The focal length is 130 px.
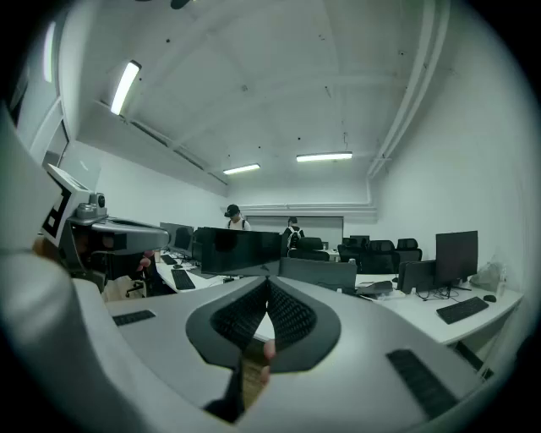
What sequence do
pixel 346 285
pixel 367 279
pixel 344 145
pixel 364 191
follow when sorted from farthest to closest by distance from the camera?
pixel 364 191 → pixel 344 145 → pixel 367 279 → pixel 346 285

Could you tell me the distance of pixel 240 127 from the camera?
258.7 centimetres

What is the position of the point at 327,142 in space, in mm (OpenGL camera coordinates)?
(1386, 1755, -2754)

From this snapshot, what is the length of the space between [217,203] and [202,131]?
2719mm

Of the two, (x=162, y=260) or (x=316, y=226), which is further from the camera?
(x=316, y=226)

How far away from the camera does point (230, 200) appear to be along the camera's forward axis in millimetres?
5105

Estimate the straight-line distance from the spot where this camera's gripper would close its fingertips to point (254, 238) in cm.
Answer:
89.2

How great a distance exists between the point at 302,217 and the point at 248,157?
2.647m

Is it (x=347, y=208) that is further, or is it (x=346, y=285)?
(x=347, y=208)

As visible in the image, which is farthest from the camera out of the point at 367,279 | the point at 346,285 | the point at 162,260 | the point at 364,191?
the point at 364,191

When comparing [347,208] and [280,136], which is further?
[347,208]

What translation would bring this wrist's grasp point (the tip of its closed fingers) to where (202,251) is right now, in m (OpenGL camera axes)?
(-0.523, -0.239, -0.787)

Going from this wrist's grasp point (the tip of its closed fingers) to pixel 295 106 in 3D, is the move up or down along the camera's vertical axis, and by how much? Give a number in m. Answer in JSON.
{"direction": "up", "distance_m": 2.080}

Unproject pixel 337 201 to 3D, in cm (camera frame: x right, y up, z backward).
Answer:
(189.3, 34.4, -338.4)

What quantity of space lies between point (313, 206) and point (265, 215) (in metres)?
1.651

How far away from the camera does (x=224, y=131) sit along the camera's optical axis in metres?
2.720

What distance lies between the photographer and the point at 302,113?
211.7 centimetres

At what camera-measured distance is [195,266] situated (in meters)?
1.246

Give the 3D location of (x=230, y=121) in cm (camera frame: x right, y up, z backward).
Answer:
(-91.0, 205.9, -240.7)

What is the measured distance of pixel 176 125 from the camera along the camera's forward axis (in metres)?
2.317

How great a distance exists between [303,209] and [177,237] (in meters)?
3.258

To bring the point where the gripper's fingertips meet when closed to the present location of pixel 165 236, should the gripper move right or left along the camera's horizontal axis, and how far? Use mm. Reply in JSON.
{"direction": "left", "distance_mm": 140}

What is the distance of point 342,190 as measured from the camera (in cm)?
335.6

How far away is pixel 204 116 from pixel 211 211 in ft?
10.294

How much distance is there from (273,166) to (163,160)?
3.325m

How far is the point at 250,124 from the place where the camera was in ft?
8.238

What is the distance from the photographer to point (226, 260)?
0.923m
